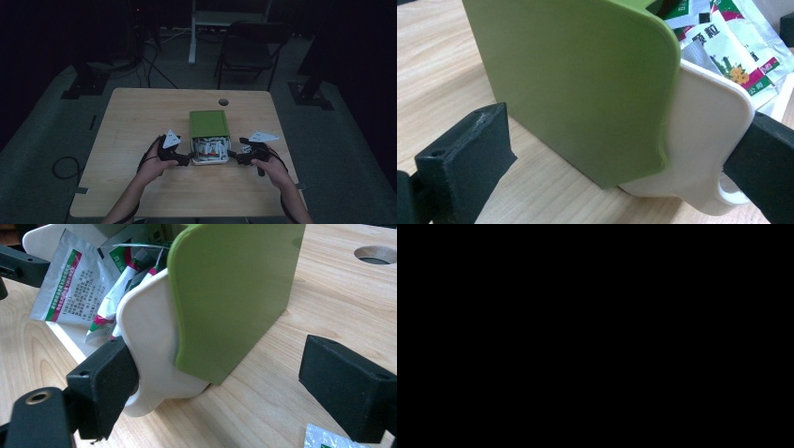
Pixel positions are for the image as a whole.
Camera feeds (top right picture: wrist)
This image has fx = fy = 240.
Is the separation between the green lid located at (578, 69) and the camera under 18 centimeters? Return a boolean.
True
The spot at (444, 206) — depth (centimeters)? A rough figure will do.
6 centimeters
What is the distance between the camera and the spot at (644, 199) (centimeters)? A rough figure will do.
17 centimeters
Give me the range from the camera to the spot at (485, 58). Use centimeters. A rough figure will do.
17 centimeters
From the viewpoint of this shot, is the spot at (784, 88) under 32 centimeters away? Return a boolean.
True
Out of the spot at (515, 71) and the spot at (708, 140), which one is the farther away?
The spot at (515, 71)
